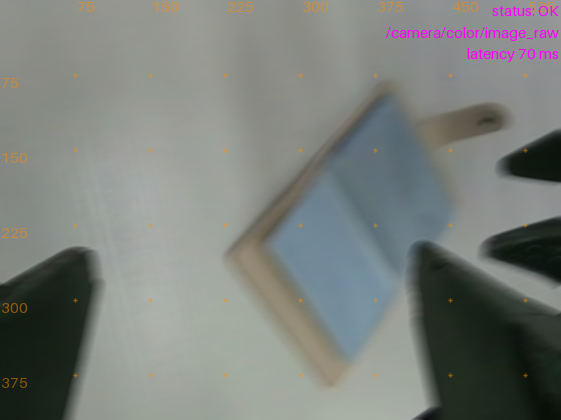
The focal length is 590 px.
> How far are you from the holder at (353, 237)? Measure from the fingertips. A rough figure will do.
about 0.20 m
